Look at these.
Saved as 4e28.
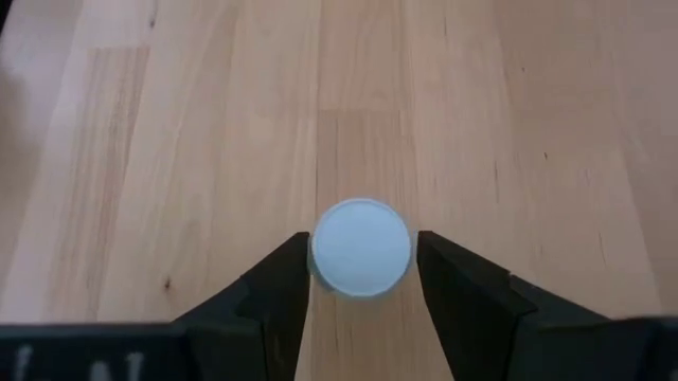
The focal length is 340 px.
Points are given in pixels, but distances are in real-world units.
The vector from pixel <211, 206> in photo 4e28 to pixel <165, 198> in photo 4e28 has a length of 2.4 cm.
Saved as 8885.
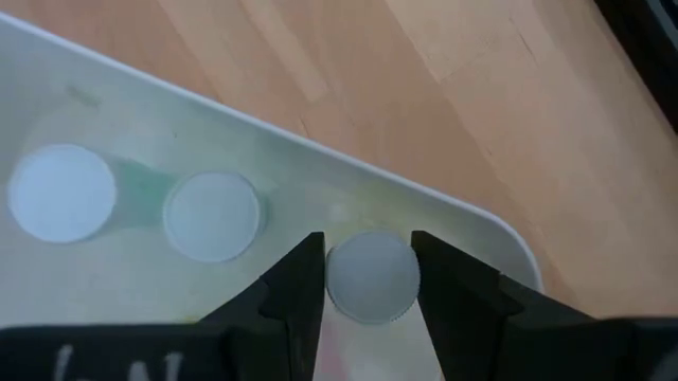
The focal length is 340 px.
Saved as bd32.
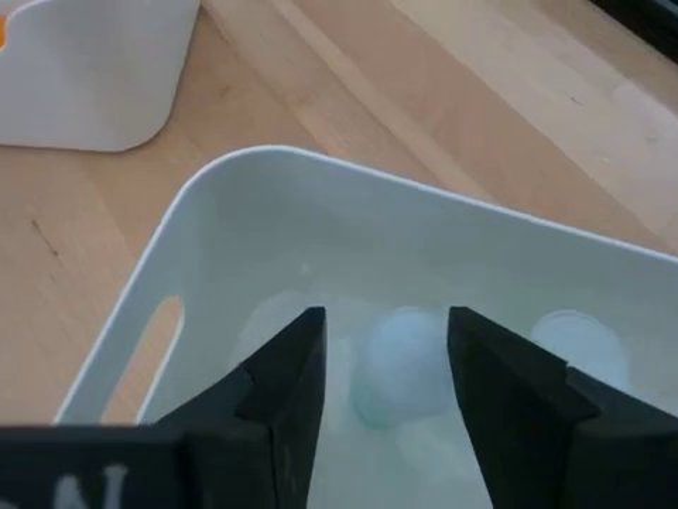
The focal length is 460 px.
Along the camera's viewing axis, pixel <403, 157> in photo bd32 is 21.7 cm out.
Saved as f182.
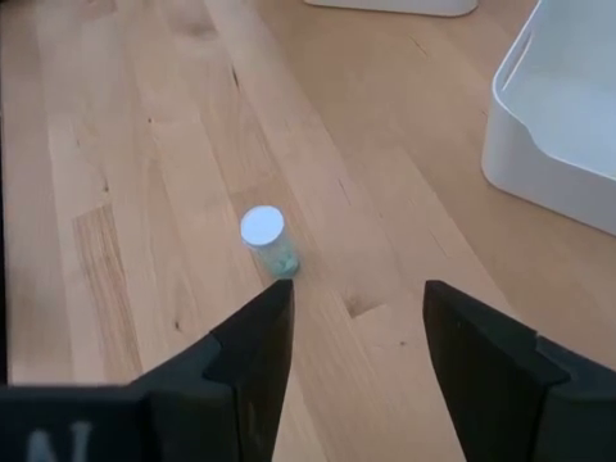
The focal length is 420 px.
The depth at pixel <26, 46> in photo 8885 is 15.0 cm.
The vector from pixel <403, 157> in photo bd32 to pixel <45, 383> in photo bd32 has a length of 17.4 cm.
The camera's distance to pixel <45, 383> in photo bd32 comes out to 16.9 cm.
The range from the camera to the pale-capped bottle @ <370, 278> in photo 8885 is 9.3 cm.
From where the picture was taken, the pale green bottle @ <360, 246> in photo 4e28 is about 9.0 cm away.
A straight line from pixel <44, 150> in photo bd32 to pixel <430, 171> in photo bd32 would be 17.9 cm long.
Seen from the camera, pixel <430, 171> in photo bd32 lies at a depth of 21.4 cm.
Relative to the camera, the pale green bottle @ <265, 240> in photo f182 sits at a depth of 24.0 cm.
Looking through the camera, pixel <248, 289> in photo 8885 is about 7.0 cm away.
